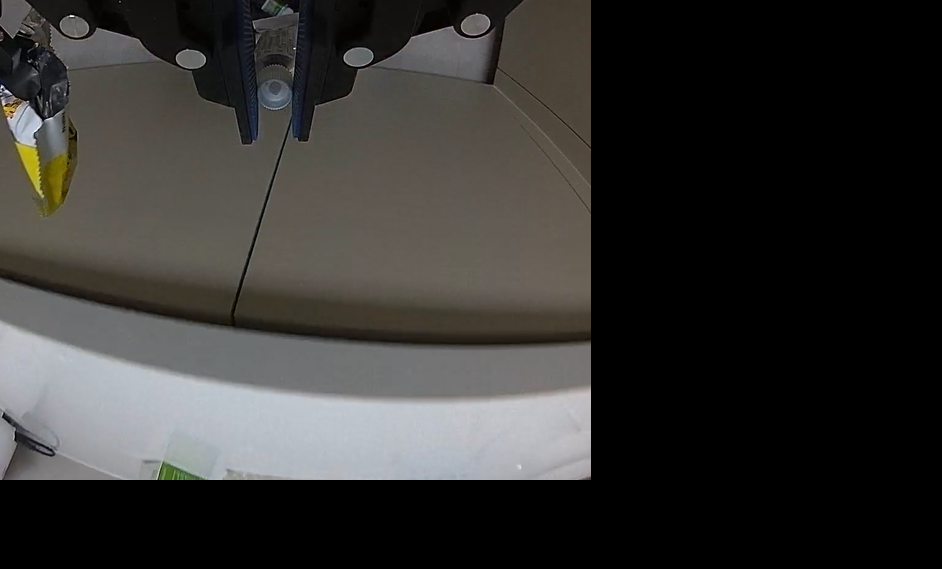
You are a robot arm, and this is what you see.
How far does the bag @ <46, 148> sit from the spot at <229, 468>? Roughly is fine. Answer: around 337 mm
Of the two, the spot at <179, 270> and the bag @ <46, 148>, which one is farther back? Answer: the spot at <179, 270>
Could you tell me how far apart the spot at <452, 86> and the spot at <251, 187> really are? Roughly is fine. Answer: around 555 mm
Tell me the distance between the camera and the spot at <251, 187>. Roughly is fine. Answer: around 373 mm
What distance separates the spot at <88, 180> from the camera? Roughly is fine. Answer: around 379 mm
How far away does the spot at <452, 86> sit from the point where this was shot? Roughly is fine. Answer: around 691 mm
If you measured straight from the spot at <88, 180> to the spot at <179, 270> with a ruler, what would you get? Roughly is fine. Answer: around 194 mm
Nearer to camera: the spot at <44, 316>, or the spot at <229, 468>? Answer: the spot at <44, 316>
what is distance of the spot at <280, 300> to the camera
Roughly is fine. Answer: around 267 mm
